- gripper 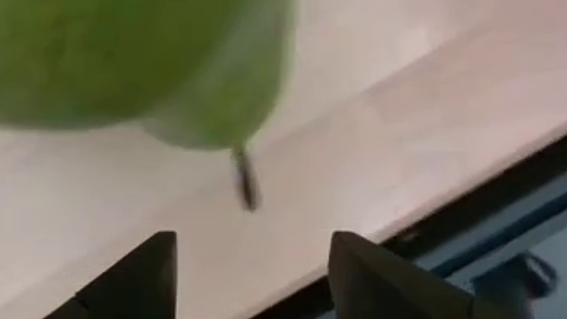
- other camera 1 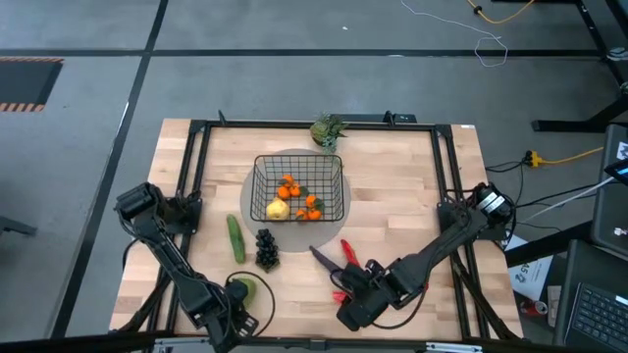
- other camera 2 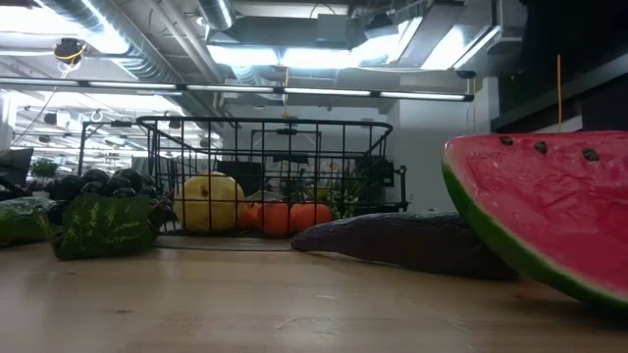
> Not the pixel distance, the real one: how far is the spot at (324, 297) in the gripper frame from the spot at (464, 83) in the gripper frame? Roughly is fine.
About 72 mm, straight-line.
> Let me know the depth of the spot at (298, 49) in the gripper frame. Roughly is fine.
The depth is 123 mm.
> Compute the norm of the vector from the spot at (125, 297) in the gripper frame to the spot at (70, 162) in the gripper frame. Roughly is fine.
54 mm or so.
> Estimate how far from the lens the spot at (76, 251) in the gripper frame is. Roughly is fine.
It's 124 mm away.
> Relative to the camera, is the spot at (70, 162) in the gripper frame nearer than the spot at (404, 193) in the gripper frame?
yes
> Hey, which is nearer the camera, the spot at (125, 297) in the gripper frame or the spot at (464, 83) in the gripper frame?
The spot at (125, 297) in the gripper frame sits closer.
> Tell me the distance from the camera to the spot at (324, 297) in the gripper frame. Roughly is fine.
I'd say 161 mm.
